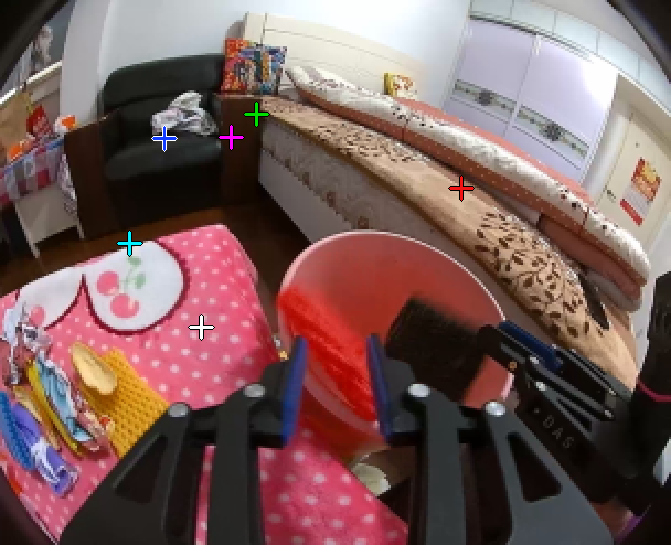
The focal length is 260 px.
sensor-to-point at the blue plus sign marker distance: 32.9 in
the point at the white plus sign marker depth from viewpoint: 7.3 in
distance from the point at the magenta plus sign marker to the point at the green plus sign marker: 5.7 in
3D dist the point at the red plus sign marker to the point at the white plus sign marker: 23.8 in
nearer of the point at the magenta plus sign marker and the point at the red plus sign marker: the point at the red plus sign marker
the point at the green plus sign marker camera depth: 36.2 in
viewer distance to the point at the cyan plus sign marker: 33.5 in
